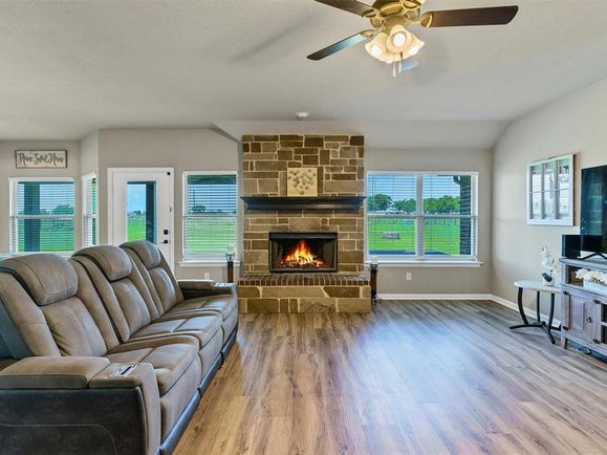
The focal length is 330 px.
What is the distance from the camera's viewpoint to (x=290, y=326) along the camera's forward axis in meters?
4.01

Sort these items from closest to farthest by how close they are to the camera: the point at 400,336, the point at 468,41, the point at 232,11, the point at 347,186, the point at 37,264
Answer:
the point at 37,264 → the point at 232,11 → the point at 468,41 → the point at 400,336 → the point at 347,186

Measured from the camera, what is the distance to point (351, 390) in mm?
2478

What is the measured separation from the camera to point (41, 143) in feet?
18.8

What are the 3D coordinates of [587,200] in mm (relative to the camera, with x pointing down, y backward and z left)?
(-264, -3312, -2806)

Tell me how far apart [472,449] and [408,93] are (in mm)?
3402

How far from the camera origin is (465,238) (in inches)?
217

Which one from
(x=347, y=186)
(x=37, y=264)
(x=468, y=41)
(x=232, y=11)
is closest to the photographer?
(x=37, y=264)

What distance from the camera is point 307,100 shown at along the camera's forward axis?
400cm

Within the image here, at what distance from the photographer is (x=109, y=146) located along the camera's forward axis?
5.22 m

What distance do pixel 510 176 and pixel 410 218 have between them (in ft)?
5.01

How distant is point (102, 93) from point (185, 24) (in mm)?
1955

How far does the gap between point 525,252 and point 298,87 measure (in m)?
3.75

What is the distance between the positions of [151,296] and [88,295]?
2.50 feet

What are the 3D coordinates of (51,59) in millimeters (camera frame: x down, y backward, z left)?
(-1493, -2935, 2233)

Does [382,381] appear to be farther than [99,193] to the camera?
No

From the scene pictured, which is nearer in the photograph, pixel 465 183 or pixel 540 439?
pixel 540 439

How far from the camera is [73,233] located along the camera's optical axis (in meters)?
5.78

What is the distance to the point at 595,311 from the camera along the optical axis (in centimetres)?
297

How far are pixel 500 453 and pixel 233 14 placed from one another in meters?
3.16

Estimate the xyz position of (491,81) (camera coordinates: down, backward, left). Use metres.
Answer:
(-1.52, -3.47, -1.95)

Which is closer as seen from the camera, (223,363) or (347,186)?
(223,363)

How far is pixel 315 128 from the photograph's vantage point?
4.99 meters
